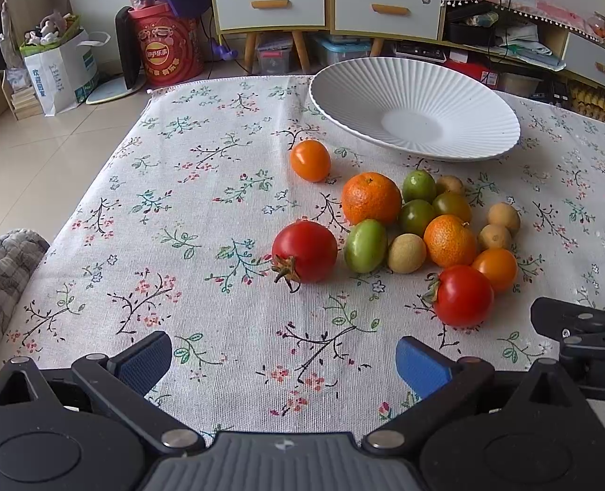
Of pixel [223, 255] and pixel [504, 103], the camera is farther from pixel [504, 103].
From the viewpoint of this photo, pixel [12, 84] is 105.7 cm away.
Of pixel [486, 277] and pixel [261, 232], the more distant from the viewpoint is pixel [261, 232].
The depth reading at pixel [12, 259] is 21.5 cm.
